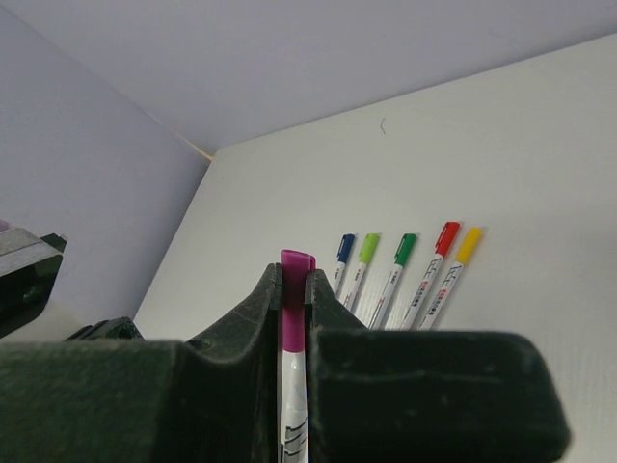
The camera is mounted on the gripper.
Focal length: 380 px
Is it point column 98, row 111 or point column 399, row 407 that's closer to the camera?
point column 399, row 407
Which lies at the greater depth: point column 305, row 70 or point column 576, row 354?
point column 305, row 70
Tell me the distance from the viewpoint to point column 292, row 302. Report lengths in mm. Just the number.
145
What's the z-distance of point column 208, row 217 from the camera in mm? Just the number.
772
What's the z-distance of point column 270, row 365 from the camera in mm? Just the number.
98
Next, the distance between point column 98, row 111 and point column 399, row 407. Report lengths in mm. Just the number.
908
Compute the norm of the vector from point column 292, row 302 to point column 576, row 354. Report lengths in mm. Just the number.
272
